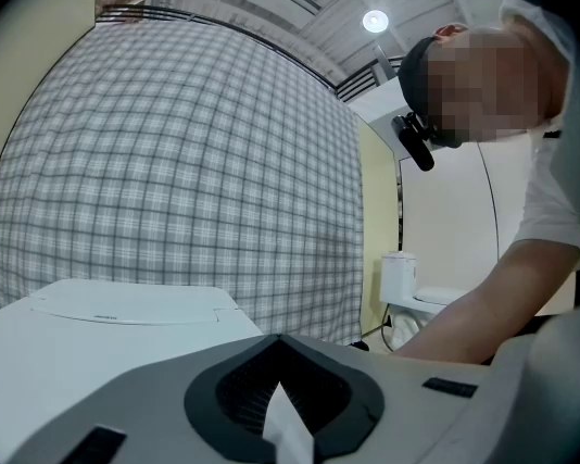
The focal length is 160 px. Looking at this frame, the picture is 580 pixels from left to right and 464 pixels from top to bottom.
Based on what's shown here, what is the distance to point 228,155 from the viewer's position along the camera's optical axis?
1.689 ft

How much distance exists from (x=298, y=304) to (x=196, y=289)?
43.8 cm

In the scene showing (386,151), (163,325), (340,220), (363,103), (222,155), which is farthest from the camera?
(363,103)

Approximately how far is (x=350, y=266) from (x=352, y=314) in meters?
0.300

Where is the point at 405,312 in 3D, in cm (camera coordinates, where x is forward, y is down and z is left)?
(87.5, 50.8, -76.3)

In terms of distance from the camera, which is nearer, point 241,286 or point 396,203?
point 241,286

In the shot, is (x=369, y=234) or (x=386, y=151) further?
(x=386, y=151)

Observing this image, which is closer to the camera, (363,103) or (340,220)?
(340,220)

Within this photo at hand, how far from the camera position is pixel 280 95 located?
0.692 meters

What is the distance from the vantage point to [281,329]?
58.7cm

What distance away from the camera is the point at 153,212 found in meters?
0.367

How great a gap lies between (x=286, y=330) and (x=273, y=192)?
0.555 meters

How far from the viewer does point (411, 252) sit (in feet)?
4.557

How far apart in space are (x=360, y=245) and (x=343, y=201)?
0.295 meters

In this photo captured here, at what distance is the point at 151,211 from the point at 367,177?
4.144ft

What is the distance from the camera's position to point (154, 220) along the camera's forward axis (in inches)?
14.48

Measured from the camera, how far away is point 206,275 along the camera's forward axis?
1.448ft

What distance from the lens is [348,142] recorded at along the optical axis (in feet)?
3.329

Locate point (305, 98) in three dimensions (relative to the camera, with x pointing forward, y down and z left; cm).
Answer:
(80.9, -76.6, -9.5)

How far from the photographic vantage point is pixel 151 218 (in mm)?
363

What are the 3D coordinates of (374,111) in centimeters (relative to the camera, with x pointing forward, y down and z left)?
(188.5, -167.7, -115.8)

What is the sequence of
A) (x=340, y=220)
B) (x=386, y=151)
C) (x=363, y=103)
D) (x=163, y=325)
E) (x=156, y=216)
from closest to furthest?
(x=163, y=325), (x=156, y=216), (x=340, y=220), (x=386, y=151), (x=363, y=103)

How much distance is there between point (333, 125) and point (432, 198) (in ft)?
3.930
